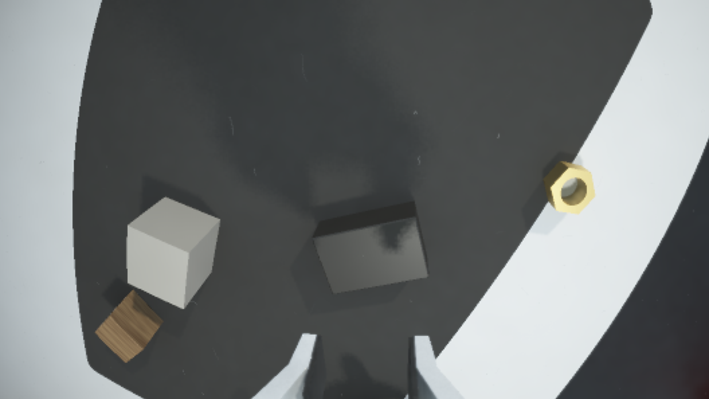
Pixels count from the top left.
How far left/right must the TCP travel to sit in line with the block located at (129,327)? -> 18.6cm left
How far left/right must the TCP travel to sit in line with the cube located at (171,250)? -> 11.0cm left
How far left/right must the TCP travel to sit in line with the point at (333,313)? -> 2.9cm left
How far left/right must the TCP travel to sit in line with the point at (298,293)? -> 5.1cm left
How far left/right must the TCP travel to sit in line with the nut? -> 11.8cm right
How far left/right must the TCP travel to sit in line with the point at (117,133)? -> 16.8cm left
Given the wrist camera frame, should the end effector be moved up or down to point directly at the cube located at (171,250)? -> up
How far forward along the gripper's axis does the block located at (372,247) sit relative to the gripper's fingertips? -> 6.6cm
